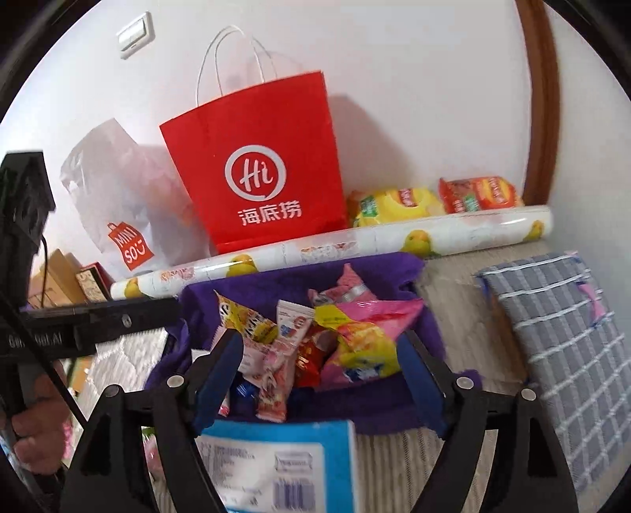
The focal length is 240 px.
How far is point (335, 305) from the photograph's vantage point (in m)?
0.236

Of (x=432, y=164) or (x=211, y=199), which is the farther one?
(x=432, y=164)

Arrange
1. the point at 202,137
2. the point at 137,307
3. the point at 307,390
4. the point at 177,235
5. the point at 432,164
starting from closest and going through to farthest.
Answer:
the point at 137,307 → the point at 307,390 → the point at 202,137 → the point at 177,235 → the point at 432,164

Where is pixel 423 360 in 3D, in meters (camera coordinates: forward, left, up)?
(0.084, -0.040, -0.036)

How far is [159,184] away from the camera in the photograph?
320 millimetres

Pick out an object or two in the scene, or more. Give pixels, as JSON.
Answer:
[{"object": "light switch", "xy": [135, 34]}]

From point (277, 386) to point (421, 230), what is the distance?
263mm

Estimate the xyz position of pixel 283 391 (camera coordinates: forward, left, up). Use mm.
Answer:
(203, 34, -113)

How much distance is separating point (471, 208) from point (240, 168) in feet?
1.270

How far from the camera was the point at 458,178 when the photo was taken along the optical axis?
426mm

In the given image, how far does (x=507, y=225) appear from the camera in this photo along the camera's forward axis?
299 mm

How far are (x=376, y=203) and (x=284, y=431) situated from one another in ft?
1.135

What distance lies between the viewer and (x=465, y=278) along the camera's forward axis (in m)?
0.309

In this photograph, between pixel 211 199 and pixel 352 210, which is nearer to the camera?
pixel 211 199

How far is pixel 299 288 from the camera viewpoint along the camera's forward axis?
0.331 meters

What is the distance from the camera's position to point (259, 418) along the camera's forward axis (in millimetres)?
205

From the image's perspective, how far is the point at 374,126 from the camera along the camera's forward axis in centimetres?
37.1

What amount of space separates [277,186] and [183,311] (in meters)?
0.227
